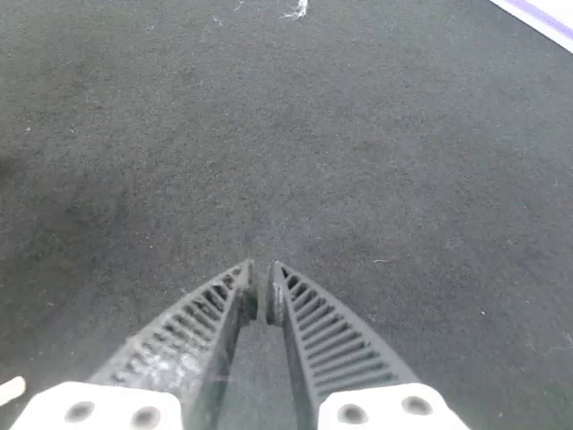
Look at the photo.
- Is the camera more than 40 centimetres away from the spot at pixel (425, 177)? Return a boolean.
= False
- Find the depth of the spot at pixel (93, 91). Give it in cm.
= 25.1
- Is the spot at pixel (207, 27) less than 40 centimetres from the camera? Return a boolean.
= True
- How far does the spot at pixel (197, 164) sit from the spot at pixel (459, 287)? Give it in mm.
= 142
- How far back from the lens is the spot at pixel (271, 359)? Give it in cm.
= 16.9
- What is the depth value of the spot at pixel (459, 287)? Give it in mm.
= 178
